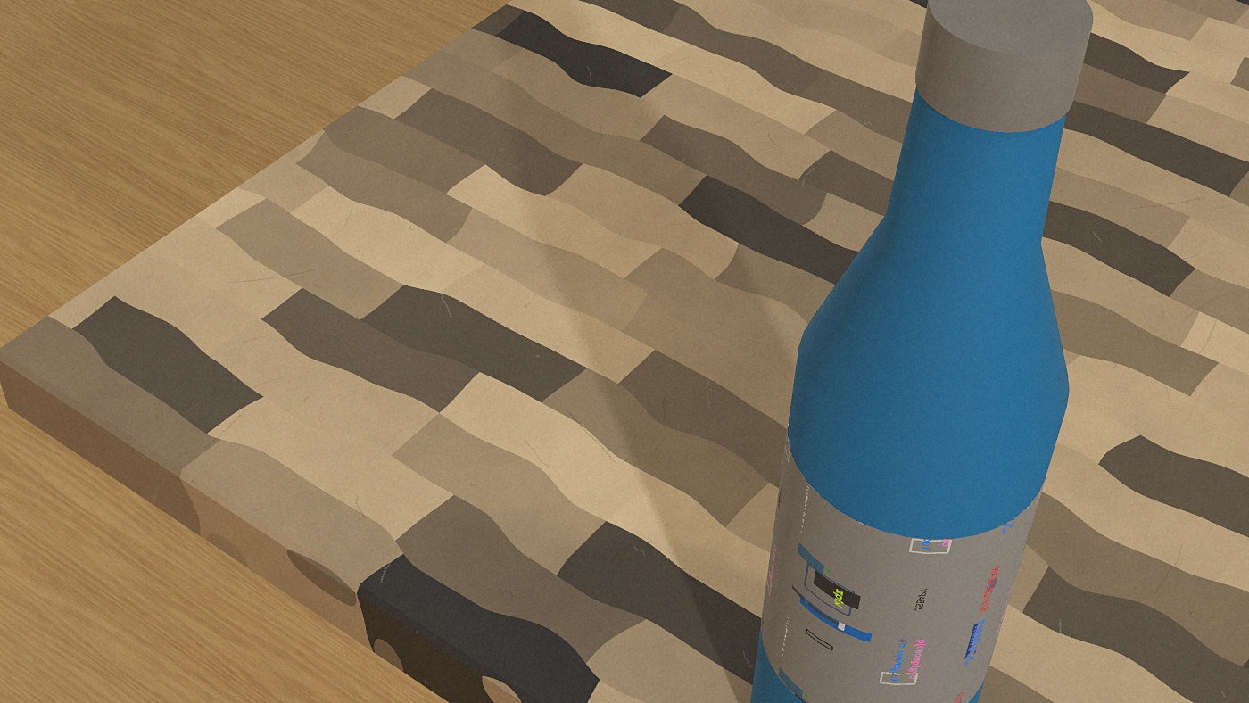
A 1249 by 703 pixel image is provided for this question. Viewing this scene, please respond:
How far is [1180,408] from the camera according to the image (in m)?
0.558

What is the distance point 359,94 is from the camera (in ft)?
5.708

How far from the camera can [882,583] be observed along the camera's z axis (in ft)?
1.244

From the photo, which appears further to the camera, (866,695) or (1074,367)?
(1074,367)

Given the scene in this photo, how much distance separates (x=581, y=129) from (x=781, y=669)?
295 mm

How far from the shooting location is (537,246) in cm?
60.9

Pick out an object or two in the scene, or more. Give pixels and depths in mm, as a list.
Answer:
- bottle (930,384): 343 mm

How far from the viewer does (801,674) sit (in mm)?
418

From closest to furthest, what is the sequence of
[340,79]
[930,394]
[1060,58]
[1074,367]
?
[1060,58], [930,394], [1074,367], [340,79]

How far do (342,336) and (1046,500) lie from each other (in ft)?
0.787

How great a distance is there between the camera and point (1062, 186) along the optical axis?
643 mm

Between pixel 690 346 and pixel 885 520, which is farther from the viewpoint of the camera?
pixel 690 346

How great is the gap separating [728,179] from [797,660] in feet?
0.872

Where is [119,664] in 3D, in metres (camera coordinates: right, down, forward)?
(-0.370, 0.229, 1.225)

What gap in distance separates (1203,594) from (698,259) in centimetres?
20.9

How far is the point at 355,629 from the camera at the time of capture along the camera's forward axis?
1.680ft

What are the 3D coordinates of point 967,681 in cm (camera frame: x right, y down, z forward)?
(8.5, 8.2, 41.4)

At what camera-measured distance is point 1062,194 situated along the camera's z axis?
2.096 feet
